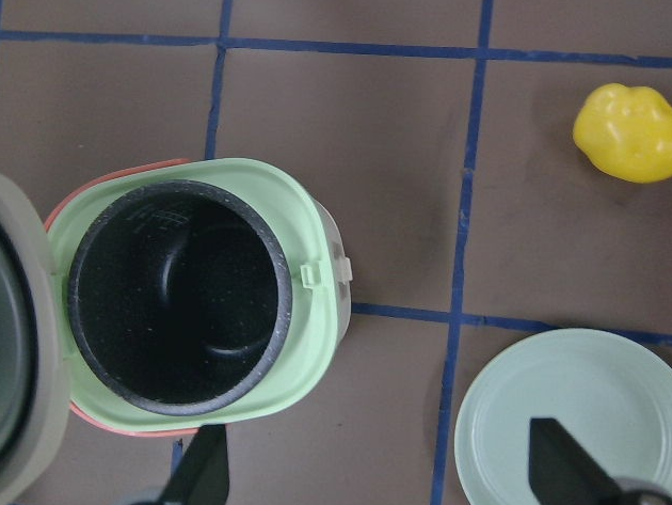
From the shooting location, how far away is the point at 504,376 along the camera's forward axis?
0.428 metres

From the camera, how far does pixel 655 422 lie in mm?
417

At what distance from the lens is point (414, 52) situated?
452 mm

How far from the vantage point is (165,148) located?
484 mm

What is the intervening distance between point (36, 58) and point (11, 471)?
0.410 meters

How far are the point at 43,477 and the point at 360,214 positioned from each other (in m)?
0.418

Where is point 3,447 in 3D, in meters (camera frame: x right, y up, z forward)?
(-0.189, -0.111, 0.281)

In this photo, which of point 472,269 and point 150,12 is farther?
point 150,12

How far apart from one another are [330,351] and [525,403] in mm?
228

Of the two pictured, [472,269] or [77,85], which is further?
[77,85]

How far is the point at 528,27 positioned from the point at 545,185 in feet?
0.470

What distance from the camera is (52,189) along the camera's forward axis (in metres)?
0.500

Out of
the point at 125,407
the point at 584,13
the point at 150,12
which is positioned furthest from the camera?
the point at 150,12

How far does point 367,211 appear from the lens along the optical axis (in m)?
0.458

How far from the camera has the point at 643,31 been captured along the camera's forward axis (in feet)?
1.394

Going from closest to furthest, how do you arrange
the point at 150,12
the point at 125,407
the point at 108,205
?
the point at 108,205 → the point at 125,407 → the point at 150,12

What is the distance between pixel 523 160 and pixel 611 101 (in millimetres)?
82

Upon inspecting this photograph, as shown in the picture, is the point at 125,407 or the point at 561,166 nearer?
the point at 125,407

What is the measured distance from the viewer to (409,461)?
45.4 centimetres

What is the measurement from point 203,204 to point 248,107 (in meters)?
0.169

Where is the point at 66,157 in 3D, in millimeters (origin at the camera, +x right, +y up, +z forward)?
(-271, 96, 498)

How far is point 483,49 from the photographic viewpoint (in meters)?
0.444

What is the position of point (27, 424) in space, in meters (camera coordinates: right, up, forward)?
(-0.176, -0.098, 0.282)
